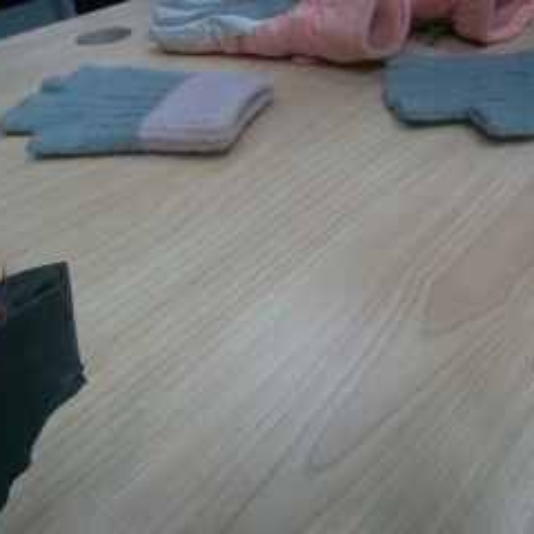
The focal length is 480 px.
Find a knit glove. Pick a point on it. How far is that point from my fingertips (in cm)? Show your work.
Where the fingertips would meet: pixel (306, 299), depth ≈ 11.4 cm
Knit glove: pixel (103, 110), depth ≈ 28.5 cm
Ahead = object depth - fingertip depth = 28.5 - 11.4 = 17.1 cm
Right of the fingertips ≈ -10.5 cm
Down from the fingertips ≈ -10.1 cm
Distance = sqrt(ahead^2 + right^2 + down^2) = sqrt(17.1^2 + (-10.5)^2 + (-10.1)^2) = 22.5 cm
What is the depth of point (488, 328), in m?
0.157
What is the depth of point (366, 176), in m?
0.229
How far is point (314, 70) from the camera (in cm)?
33.2
